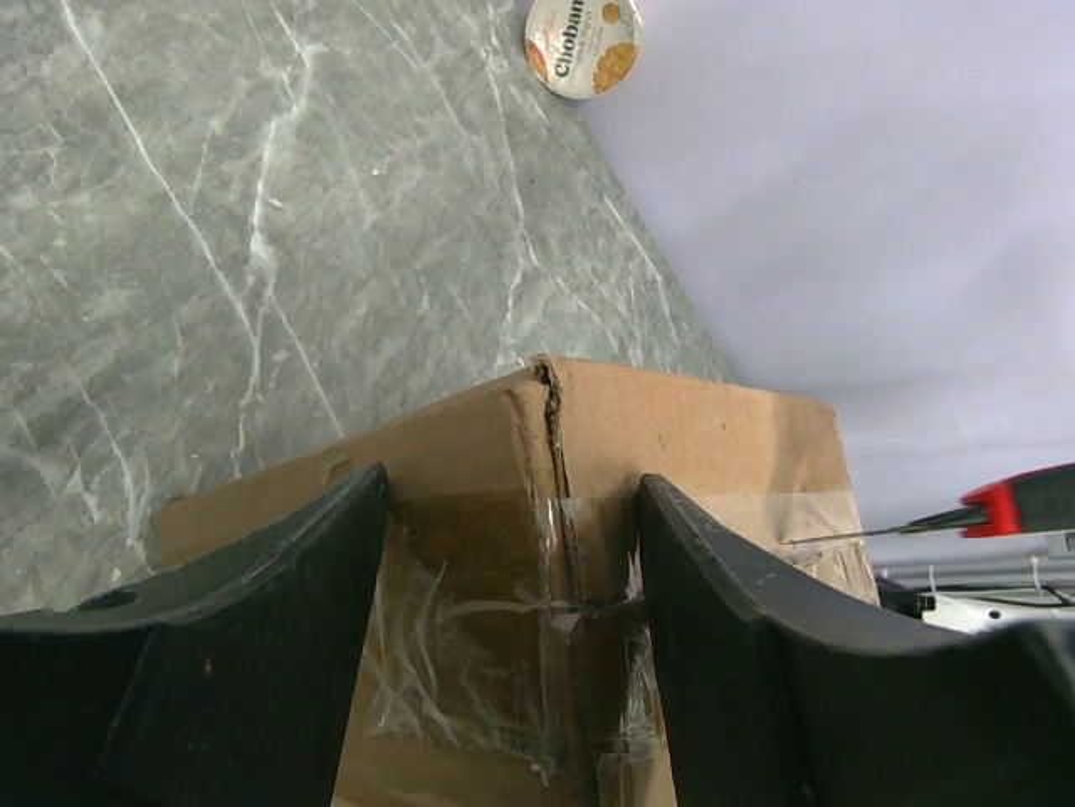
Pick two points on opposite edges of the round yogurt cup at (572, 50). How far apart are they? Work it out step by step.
Physical size ≈ 9.4 cm
Edges: (526, 50), (639, 50)
Size in the image = 639 - 526 = 113 px
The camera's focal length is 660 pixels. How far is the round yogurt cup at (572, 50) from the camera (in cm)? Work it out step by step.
Distance from the camera = focal length * physical size / size in the image = 660 * 9.4 / 113 = 54.9 cm
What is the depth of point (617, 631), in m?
0.125
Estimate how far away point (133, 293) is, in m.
0.282
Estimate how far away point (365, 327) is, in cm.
36.8
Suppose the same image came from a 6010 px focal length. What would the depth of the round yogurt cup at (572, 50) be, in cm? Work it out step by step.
Distance from the camera = focal length * physical size / size in the image = 6010 * 9.4 / 113 = 499.9 cm
